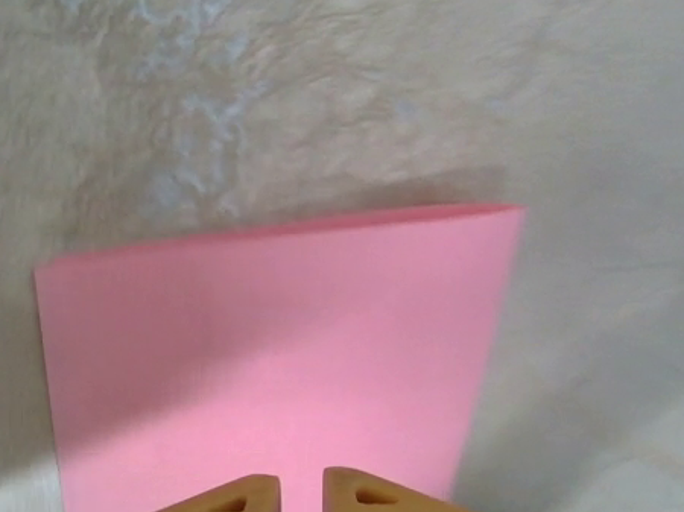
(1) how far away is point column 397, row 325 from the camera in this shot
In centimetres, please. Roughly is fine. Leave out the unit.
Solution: 13
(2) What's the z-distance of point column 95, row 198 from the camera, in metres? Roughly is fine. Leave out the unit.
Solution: 0.08
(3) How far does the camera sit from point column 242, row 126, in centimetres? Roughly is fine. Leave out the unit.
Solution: 9
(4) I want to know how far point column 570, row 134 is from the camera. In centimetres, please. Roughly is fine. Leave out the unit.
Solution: 15
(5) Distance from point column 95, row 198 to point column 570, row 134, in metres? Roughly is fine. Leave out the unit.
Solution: 0.12
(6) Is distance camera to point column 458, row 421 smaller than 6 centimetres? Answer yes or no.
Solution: no
